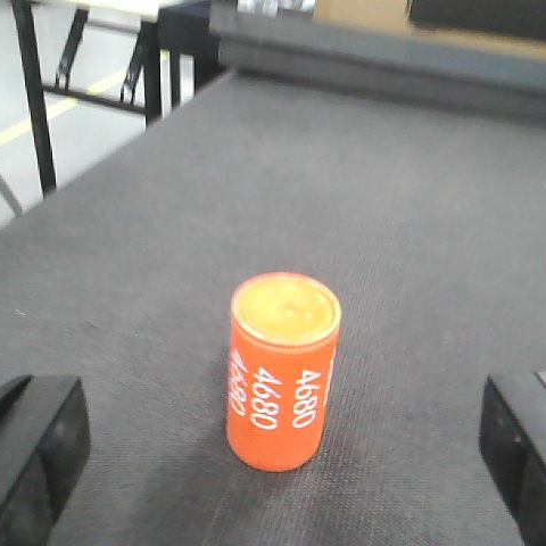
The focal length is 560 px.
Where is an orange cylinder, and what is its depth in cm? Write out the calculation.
Position in the image: (284, 313)
Opposite edges: (279, 470), (287, 273)
Size in pixels = √((287 - 279)² + (470 - 273)²) = 197 px
Real size ≈ 9.1 cm
Depth = focal length · real size / size in pixels = 560 · 9.1 / 197 = 25.9 cm
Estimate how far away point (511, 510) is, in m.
0.097
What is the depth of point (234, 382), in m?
0.247
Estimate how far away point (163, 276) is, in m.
0.386
